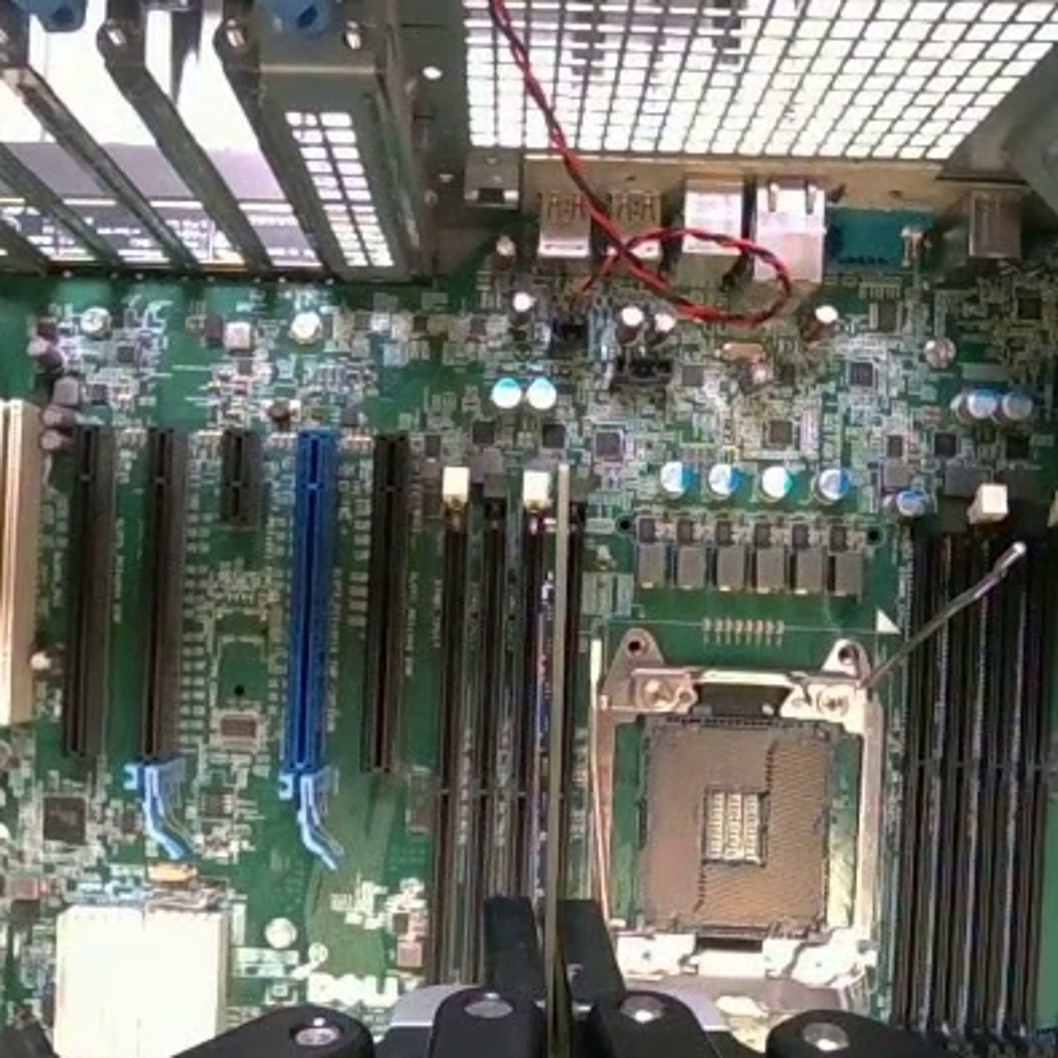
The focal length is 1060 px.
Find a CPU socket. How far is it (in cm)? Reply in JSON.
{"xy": [731, 823], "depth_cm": 28.3}
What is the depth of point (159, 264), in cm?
28.5
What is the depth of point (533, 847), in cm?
28.4
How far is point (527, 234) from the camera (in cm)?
28.6
